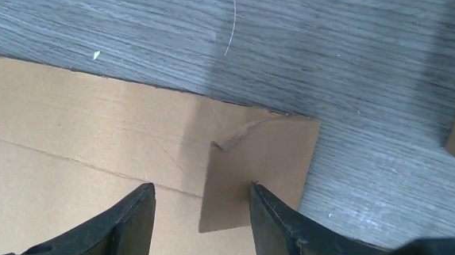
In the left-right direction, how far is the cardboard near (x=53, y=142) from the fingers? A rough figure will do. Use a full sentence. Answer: The left/right displacement of the cardboard near (x=53, y=142) relative to the tool tip is 100mm left.
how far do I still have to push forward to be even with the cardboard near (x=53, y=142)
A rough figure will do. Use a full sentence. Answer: Looking down the gripper's axis, the fingertips are behind the cardboard near (x=53, y=142) by 58mm.
